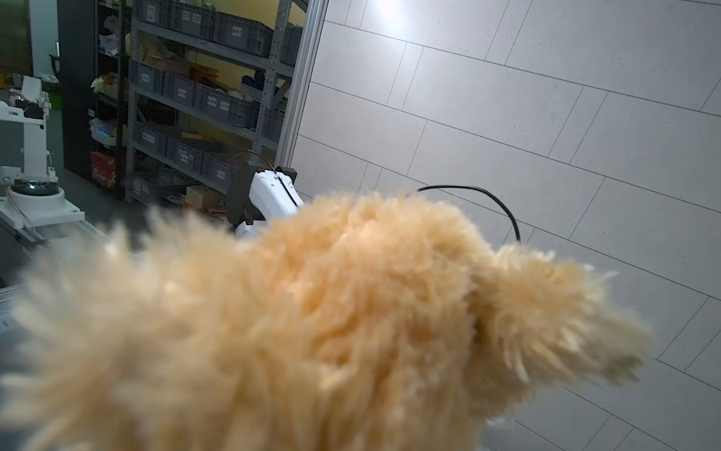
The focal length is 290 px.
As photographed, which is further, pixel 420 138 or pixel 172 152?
pixel 172 152

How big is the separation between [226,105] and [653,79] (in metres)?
2.190

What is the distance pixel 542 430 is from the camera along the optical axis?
0.663 meters

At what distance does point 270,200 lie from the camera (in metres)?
0.425

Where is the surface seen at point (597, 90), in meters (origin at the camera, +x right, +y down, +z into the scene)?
(0.411, -0.219, 0.568)

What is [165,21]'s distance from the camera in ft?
7.135

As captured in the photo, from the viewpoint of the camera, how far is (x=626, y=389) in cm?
60.5

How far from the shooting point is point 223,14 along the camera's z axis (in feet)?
6.527

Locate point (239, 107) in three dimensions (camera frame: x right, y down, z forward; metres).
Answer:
(-0.864, -0.778, 2.032)

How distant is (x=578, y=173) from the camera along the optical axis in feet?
1.943

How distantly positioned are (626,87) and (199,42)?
8.088 feet

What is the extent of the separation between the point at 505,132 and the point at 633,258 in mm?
309

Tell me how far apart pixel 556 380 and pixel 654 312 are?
0.709 metres

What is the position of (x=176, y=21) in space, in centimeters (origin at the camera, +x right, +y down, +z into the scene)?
(-139.3, -143.2, 214.3)

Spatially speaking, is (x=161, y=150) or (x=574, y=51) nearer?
(x=574, y=51)

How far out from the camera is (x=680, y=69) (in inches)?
20.94

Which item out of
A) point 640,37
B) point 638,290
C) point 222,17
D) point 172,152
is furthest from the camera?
point 172,152

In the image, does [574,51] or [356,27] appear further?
[356,27]

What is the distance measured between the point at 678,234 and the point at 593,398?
32.8 centimetres

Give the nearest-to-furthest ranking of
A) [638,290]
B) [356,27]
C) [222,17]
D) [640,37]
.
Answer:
[640,37], [638,290], [356,27], [222,17]

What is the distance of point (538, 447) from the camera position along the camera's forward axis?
0.669m

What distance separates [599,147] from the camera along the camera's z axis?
1.896 feet

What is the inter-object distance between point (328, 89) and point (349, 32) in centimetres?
12.0
